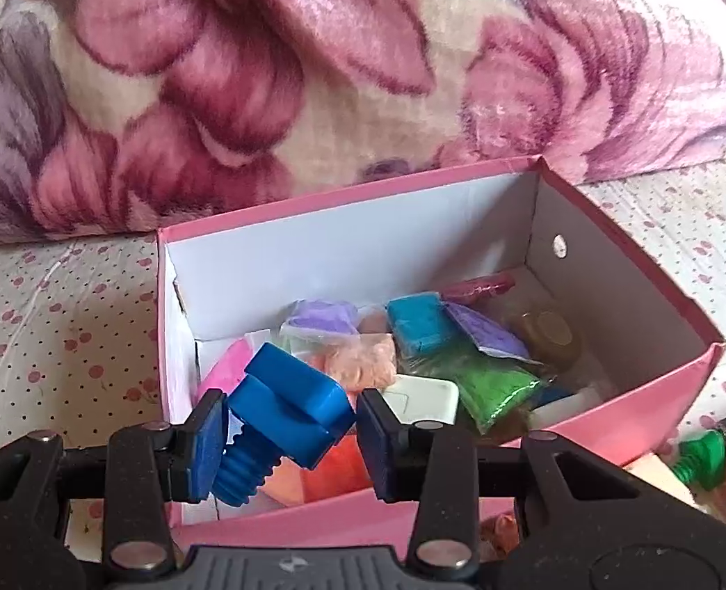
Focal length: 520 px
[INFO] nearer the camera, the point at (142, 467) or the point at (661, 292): the point at (142, 467)
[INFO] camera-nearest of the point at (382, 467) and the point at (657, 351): the point at (382, 467)
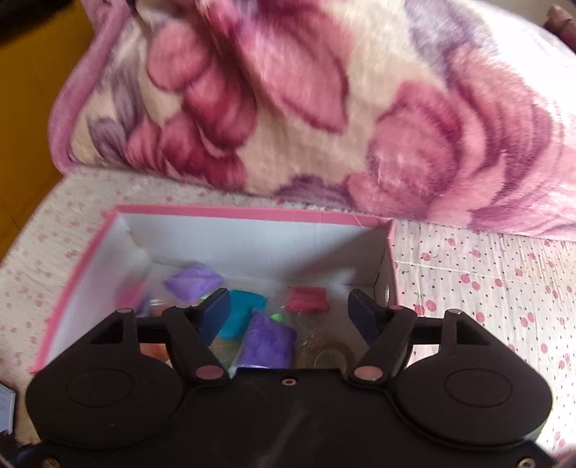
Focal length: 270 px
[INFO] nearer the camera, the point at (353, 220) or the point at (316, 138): the point at (353, 220)
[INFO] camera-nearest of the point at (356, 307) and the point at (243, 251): the point at (356, 307)
